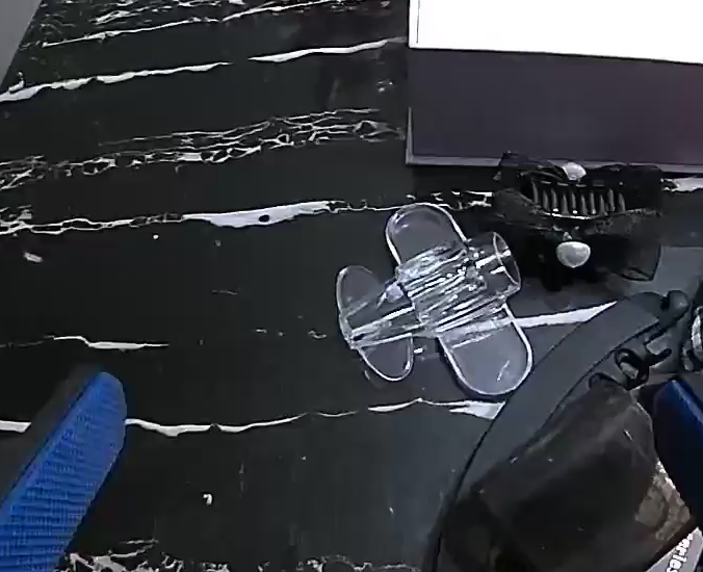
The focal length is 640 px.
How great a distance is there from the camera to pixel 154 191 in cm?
25.9

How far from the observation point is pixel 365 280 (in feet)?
0.744

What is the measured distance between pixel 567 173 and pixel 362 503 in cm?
13.3

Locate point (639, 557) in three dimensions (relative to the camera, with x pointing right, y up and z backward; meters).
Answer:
(0.066, -0.067, -0.130)

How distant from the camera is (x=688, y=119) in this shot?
8.34 inches

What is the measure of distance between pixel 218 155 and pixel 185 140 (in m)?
0.020

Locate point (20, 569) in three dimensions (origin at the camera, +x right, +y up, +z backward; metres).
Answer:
(-0.045, -0.040, -0.073)

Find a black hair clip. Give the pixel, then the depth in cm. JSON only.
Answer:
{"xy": [578, 217], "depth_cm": 20.5}

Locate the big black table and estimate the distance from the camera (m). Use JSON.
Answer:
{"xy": [199, 67], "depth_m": 0.298}

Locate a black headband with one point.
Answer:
(552, 420)

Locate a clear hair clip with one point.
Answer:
[438,306]

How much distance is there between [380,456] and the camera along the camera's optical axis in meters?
0.195

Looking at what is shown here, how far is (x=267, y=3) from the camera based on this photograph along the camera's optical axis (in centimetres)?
32.1

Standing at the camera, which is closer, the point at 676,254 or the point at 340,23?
the point at 676,254

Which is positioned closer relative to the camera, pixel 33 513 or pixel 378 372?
pixel 33 513

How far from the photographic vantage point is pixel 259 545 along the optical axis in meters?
0.184

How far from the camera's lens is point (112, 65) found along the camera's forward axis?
30.8 cm

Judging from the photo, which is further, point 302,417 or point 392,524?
point 302,417

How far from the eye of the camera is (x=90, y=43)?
1.054 ft

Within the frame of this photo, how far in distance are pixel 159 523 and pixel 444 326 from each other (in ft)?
0.370

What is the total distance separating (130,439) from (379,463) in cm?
8.3
